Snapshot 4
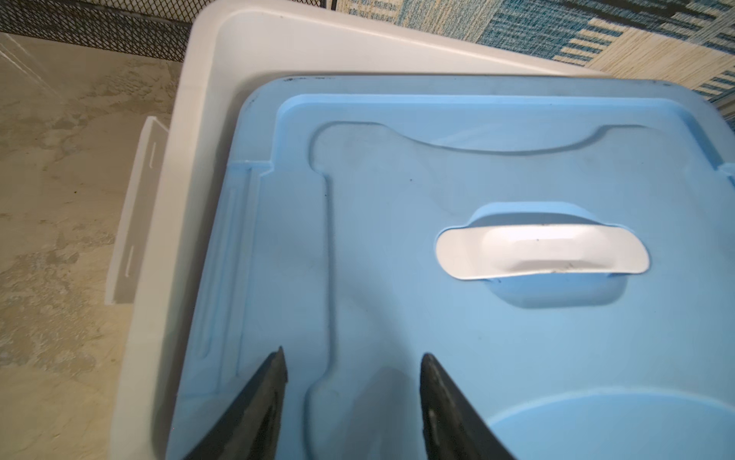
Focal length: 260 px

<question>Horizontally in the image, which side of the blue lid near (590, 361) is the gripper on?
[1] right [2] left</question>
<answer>2</answer>
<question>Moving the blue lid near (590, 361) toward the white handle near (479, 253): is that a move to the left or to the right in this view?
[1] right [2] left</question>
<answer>2</answer>
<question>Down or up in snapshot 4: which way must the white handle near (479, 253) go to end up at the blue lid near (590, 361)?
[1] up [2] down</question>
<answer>2</answer>
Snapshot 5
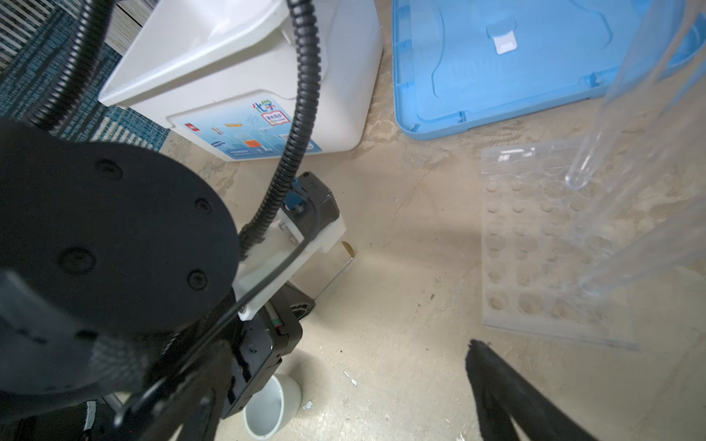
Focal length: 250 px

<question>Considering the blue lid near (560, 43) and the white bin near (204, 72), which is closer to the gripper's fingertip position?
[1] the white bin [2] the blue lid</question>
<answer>1</answer>
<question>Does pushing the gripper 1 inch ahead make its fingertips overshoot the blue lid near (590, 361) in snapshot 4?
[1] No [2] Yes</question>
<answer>2</answer>
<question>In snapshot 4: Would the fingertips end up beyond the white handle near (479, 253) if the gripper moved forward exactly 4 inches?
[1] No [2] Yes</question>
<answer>2</answer>
